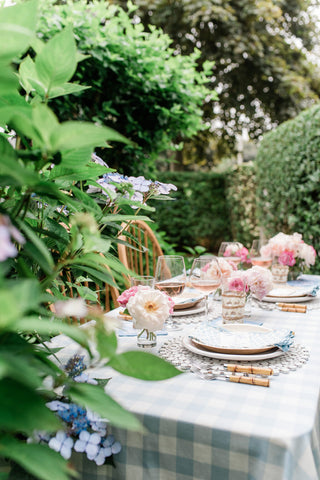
> gripper aperture needed for the wine glass near <170, 280>?
0.3 feet
> Sanity check: how long is the white dinner plate near <230, 355> really?
0.8 feet
> Which sits closer to the camera, the wine glass near <170, 280> or the white dinner plate near <230, 355>, in this frame?
The white dinner plate
